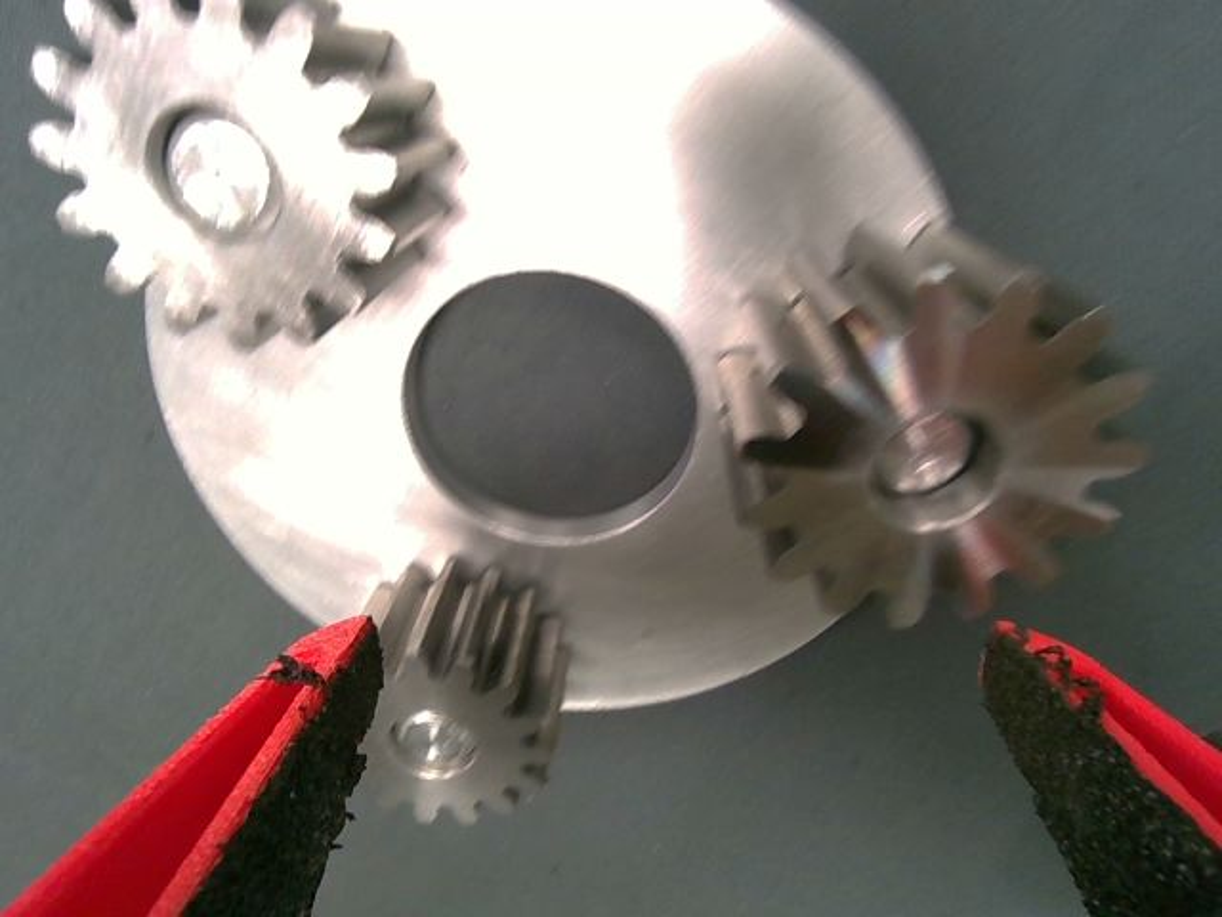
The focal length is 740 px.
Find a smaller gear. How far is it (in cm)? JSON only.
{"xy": [464, 726], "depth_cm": 12.6}
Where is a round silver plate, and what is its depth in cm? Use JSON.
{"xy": [659, 151], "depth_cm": 10.6}
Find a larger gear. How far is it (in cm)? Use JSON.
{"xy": [249, 142], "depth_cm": 8.1}
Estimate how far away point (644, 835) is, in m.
0.187
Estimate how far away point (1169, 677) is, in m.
0.157
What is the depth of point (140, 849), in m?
0.060
